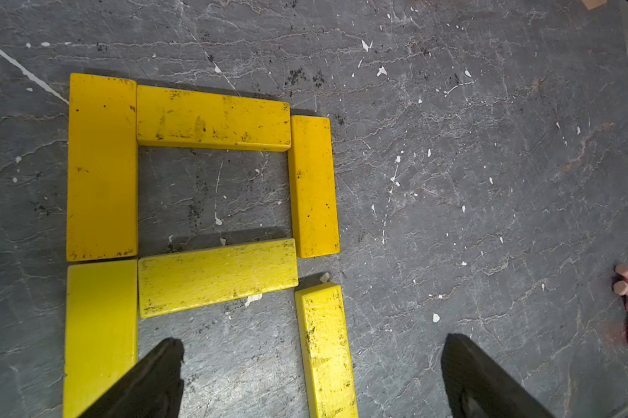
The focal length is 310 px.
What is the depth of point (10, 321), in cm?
14.7
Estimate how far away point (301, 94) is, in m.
0.228
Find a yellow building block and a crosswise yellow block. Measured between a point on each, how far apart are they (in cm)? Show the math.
Yellow building block: pixel (100, 196), depth ≈ 15.6 cm
Crosswise yellow block: pixel (189, 280), depth ≈ 16.9 cm
Gap in the image plane ≈ 5.9 cm
Depth gap = 16.9 - 15.6 = 1.3 cm
Total distance = sqrt(gap in the image plane^2 + depth gap^2) = sqrt(5.9^2 + 1.3^2) = 6.0 cm
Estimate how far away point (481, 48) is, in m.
0.329
